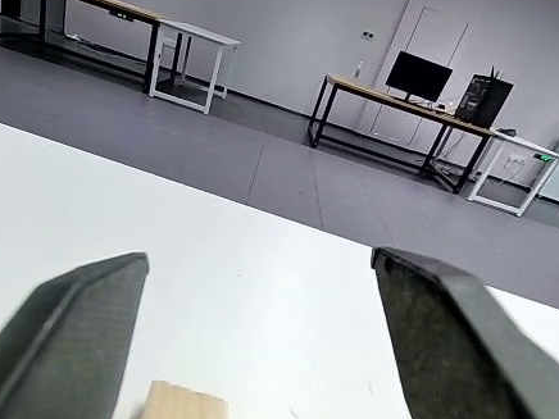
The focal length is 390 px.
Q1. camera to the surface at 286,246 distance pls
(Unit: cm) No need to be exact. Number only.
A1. 33

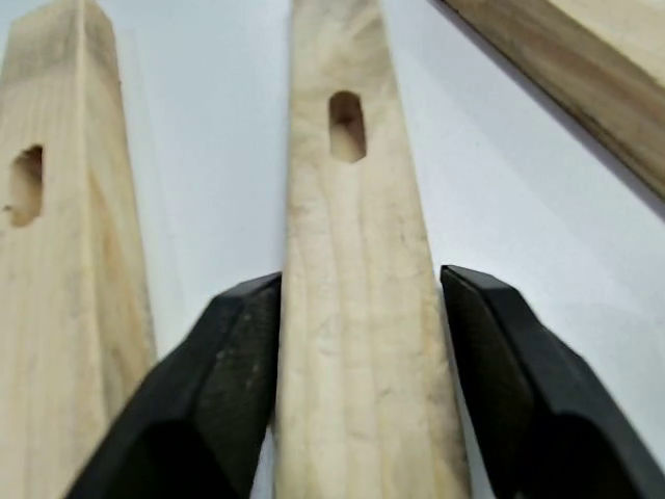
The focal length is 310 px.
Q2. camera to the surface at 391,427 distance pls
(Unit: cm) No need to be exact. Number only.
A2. 7

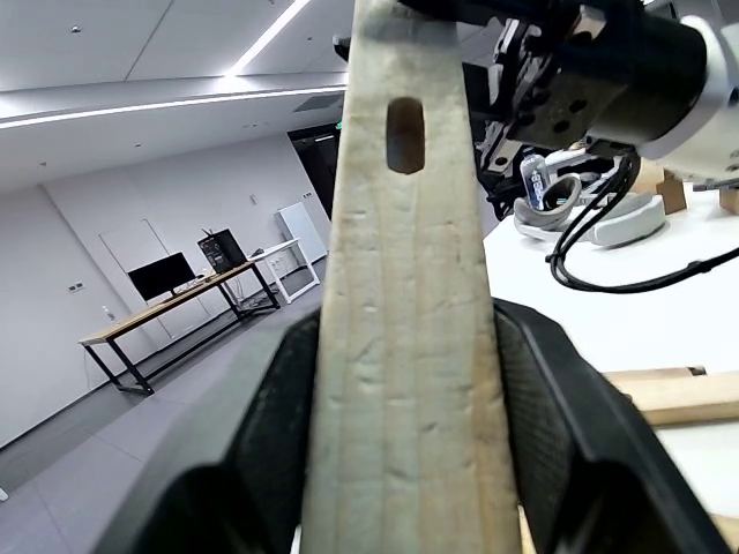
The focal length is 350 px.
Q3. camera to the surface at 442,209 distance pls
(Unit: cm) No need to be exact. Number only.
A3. 9

